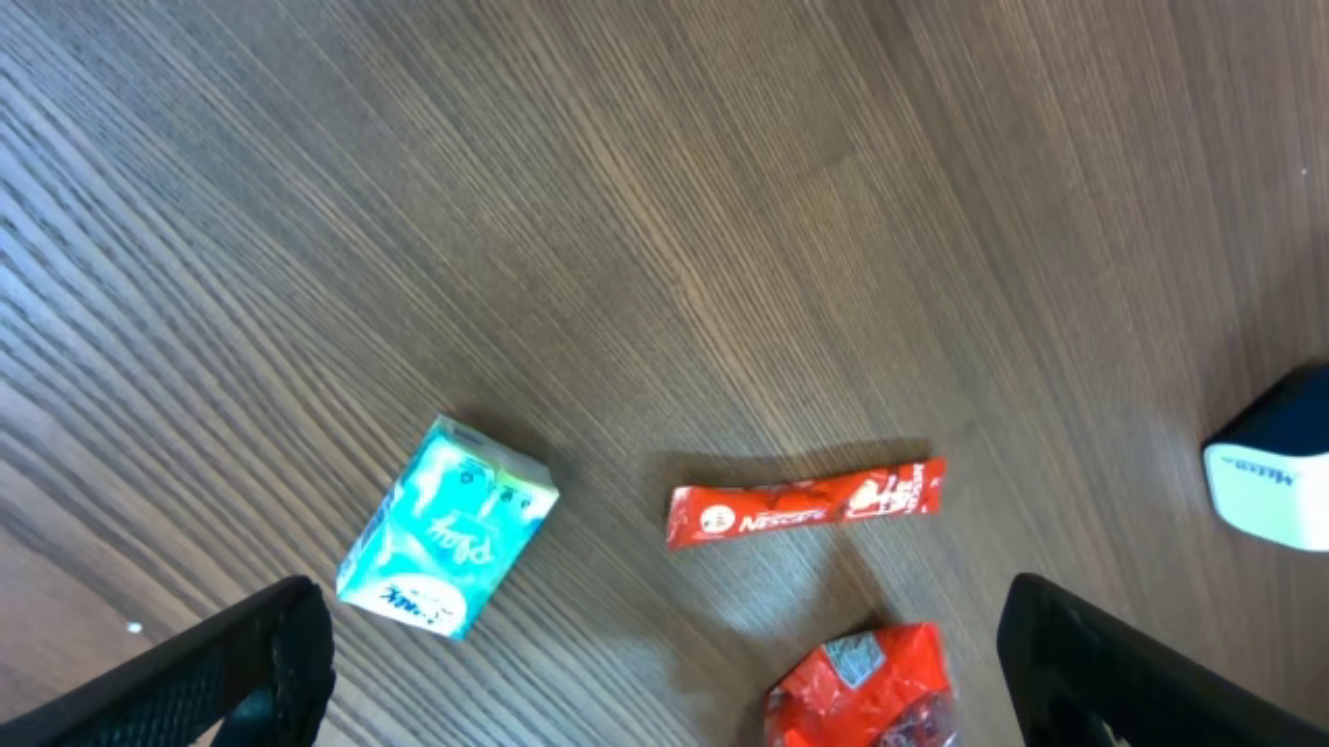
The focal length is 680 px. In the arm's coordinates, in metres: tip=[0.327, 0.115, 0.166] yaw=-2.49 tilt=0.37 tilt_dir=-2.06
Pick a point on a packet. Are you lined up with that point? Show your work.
Packet: pixel (472, 494)
Spot straight below the gripper: (506, 328)
Offset right in the image ≈ -0.019 m
Offset up in the image ≈ -0.055 m
Image right, in the arm's axes = (cos(yaw), sin(yaw)) = (cos(-2.49), sin(-2.49)) = (-0.795, -0.606)
Image up, in the arm's axes = (-sin(yaw), cos(yaw)) = (0.606, -0.795)
Move = offset right × image right + offset up × image up = -0.019 × (-0.795, -0.606) + (-0.055) × (0.606, -0.795) = (-0.018, 0.055) m
Target = tip + move = (0.327, 0.115) + (-0.018, 0.055) = (0.309, 0.170) m
Distance to move = √((-0.018)² + 0.055²) = 0.058 m
Lined up (within 0.02 m)? 0.058 ≥ 0.02, so no
